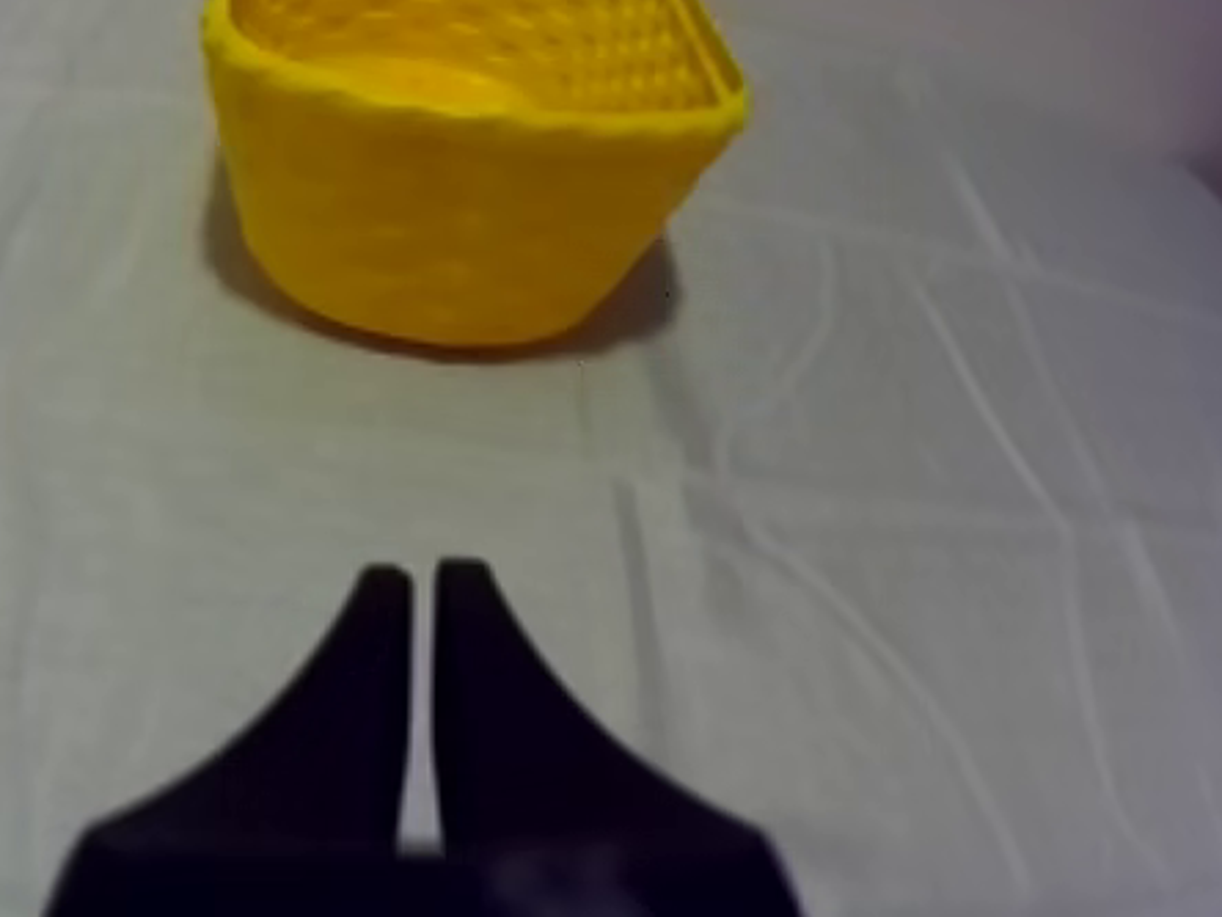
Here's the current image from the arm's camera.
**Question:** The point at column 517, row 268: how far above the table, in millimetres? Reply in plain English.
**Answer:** It's 46 millimetres up.

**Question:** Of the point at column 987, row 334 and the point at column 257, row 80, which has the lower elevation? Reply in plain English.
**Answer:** The point at column 987, row 334 is lower.

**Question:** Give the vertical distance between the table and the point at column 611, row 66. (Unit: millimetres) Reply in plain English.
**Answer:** Its height is 49 millimetres.

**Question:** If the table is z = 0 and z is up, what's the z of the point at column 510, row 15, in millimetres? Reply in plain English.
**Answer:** It's 40 millimetres up.

